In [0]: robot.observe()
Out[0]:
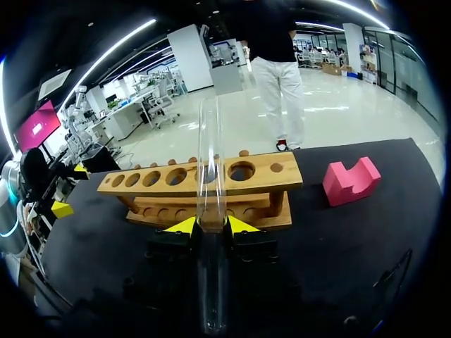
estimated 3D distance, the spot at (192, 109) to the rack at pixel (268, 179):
3.29 m.
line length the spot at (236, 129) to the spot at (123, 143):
2.58 m.
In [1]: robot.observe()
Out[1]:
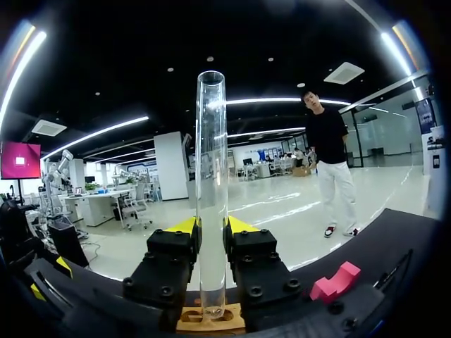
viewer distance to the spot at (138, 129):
4.50 m.
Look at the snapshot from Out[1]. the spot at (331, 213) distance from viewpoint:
1.66 m.
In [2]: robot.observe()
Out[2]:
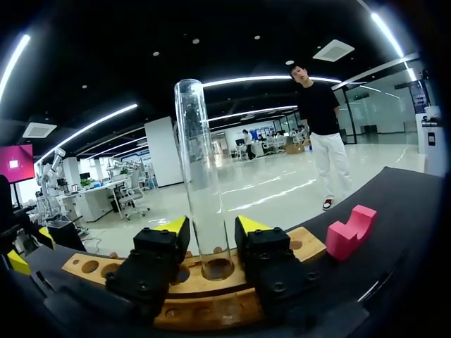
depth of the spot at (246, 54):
2.54 m.
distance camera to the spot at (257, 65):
3.00 m.
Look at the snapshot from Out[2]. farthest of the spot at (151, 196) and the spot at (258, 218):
The spot at (151, 196).
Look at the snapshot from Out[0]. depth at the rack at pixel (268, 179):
0.10 m.
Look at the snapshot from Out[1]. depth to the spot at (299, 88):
3.17 m.
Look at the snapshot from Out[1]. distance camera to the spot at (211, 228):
0.11 m.
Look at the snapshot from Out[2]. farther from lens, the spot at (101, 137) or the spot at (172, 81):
The spot at (101, 137).
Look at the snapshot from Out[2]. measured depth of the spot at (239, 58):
2.65 m.
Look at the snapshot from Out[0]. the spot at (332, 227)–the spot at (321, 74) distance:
5.83 m.
